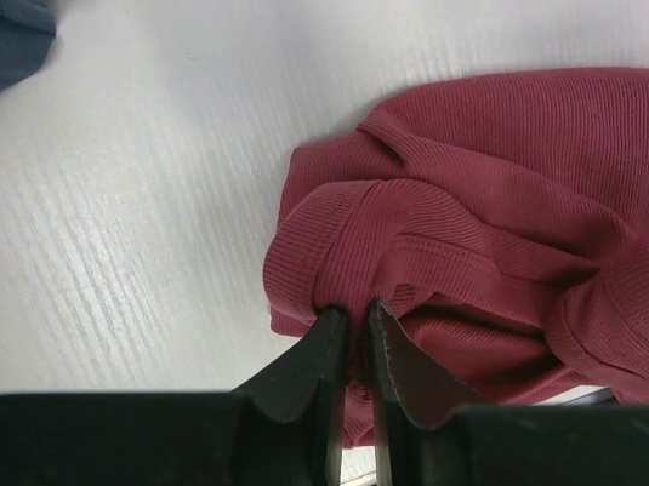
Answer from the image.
Euclidean distance the surface at (516, 91) to the surface at (340, 298)	12 cm
depth to the surface at (539, 17)	20 cm
nearer of the surface at (348, 32) and the surface at (340, 298)	the surface at (340, 298)
